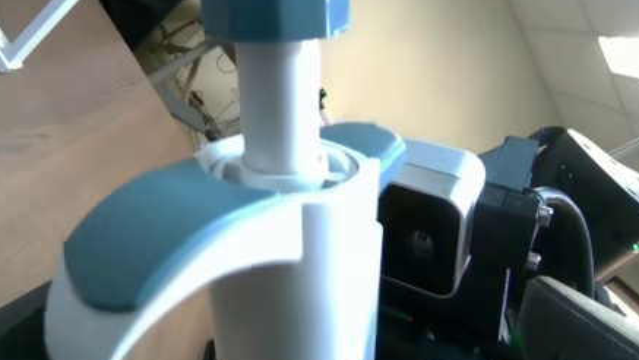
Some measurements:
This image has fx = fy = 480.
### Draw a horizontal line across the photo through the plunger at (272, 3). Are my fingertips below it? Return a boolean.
true

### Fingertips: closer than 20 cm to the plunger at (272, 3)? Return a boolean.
true

